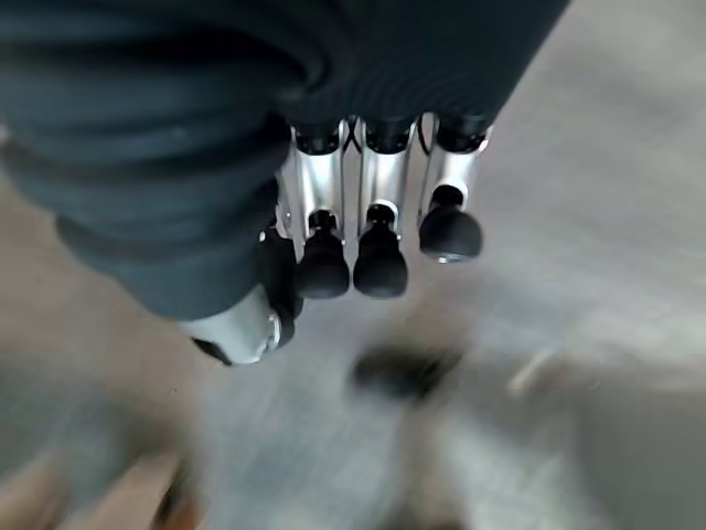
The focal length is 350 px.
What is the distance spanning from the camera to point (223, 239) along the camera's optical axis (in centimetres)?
7.1

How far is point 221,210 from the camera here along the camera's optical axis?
0.066 m

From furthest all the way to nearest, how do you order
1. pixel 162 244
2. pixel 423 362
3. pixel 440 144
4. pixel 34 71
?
pixel 423 362
pixel 440 144
pixel 162 244
pixel 34 71

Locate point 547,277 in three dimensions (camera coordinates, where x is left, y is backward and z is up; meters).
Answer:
(-0.336, -0.556, 0.007)

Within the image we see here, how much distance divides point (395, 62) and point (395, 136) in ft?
0.178

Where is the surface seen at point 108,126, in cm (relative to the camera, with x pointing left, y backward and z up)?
(3.2, -5.0, 2.2)

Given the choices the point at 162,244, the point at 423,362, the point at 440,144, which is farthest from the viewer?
the point at 423,362

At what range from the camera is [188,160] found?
5.7 centimetres

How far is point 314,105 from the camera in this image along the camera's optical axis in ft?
0.241

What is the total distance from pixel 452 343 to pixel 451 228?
1.560 ft

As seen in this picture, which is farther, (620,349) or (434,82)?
(620,349)

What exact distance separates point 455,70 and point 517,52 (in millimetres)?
13

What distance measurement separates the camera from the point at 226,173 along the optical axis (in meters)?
0.061

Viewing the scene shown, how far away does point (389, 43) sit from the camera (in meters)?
0.062

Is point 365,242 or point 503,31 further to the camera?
point 365,242

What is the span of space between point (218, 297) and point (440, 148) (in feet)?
0.279

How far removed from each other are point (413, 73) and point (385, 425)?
540mm

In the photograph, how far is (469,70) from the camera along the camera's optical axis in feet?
0.232

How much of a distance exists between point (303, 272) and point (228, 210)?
48 millimetres

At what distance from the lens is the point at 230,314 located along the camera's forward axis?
3.42 inches

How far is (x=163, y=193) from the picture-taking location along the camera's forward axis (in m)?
0.058

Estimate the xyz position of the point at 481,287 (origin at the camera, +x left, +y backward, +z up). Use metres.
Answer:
(-0.231, -0.554, -0.009)
